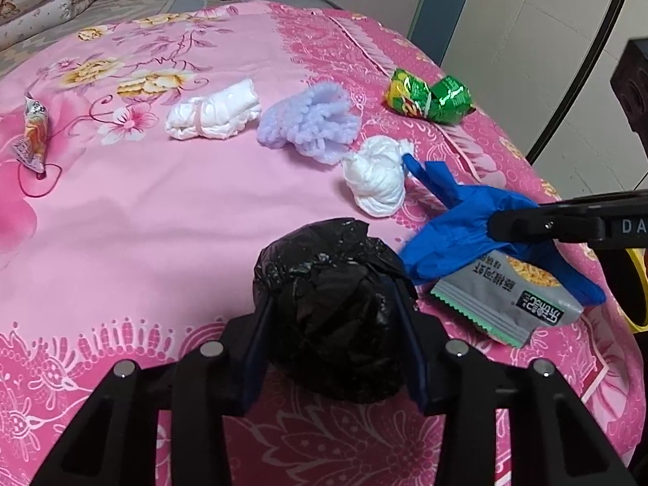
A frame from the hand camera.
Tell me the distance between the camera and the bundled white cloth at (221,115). around 22.9 cm
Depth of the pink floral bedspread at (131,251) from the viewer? around 15.1 cm
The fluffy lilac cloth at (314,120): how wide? around 7.6 cm
